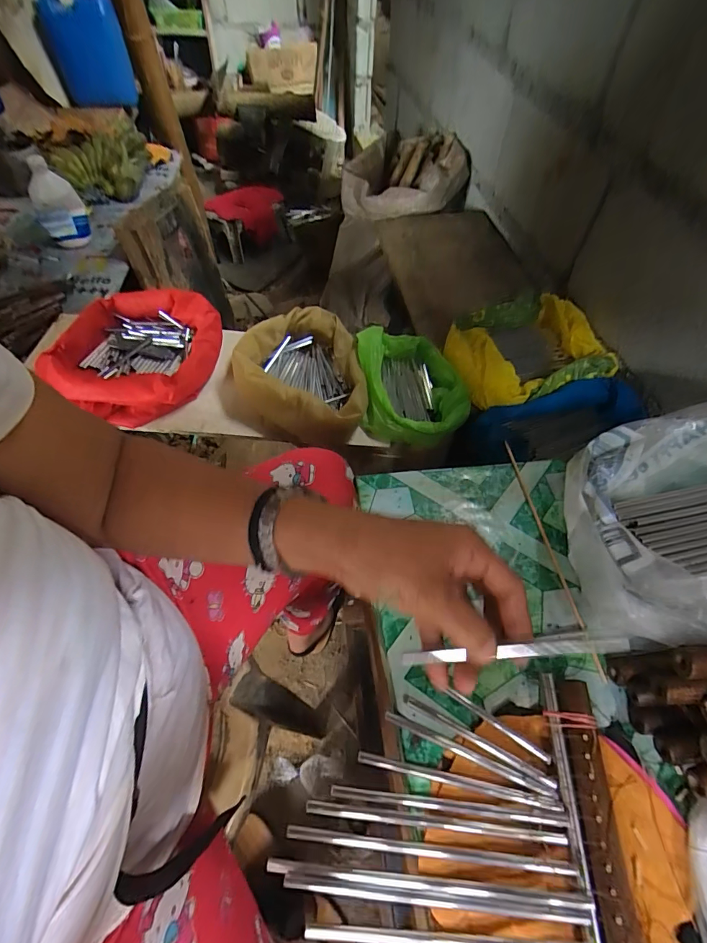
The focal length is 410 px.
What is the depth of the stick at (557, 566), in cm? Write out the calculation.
Opposite edges: (504, 443), (606, 683)
Physical span ~ 25.9 cm
Apparent span = sqrt((606 - 504)**2 + (683 - 443)**2) = 261 px
Distance from the camera = focal length * physical span / apparent span = 410 * 25.9 / 261 = 40.7 cm
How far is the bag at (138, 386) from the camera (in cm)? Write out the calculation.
Opposite edges: (35, 360), (217, 360)
Physical span ~ 29.9 cm
Apparent span = 217 - 35 = 182 px
Distance from the camera = focal length * physical span / apparent span = 410 * 29.9 / 182 = 67.4 cm
